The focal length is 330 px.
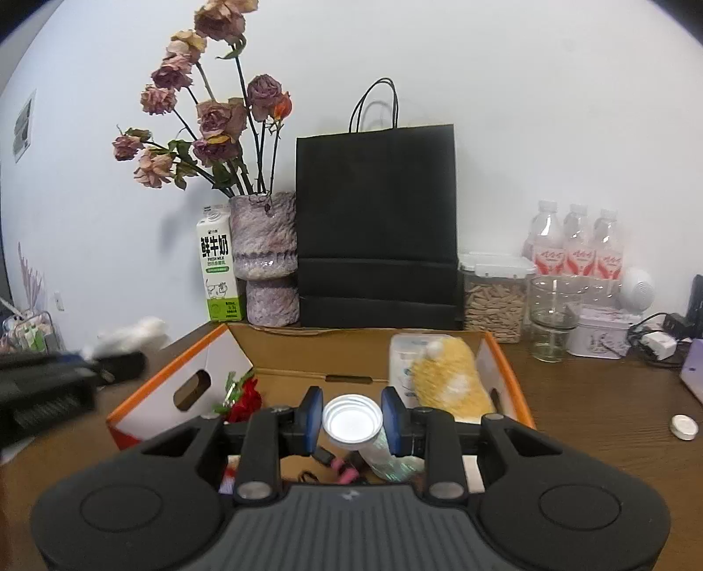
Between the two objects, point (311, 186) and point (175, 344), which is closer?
point (311, 186)

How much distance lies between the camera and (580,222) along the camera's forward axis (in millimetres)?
449

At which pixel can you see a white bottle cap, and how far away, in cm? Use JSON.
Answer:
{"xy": [352, 422], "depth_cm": 11.9}

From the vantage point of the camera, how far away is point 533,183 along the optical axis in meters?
0.472

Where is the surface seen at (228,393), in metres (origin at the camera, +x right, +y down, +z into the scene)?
(-0.131, 0.082, 0.324)

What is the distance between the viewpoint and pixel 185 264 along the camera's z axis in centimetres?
75.3

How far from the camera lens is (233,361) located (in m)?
0.401

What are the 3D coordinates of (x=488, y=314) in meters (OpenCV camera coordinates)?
(0.208, -0.004, 0.470)

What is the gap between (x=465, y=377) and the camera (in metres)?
0.238

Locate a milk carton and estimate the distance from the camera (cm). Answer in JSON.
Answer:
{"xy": [220, 268], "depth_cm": 60.0}

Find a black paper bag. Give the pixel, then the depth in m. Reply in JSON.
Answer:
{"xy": [378, 229], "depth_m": 0.478}

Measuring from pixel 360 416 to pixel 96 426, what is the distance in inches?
15.23

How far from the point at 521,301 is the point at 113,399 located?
0.617 metres

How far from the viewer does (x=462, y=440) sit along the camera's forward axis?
0.088 m

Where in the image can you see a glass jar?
[554, 321]

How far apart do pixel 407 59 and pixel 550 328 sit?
51.9cm

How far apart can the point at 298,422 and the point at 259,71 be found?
0.716 meters

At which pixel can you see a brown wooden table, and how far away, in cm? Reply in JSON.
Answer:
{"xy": [606, 395], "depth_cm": 31.4}

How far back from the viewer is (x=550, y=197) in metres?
0.470

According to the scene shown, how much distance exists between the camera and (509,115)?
1.440 ft

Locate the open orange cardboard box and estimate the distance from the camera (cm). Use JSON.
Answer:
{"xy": [505, 365], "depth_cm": 27.8}

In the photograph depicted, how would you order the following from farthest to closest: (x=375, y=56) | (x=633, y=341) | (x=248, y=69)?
(x=248, y=69) → (x=375, y=56) → (x=633, y=341)

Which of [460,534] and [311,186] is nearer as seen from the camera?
[460,534]
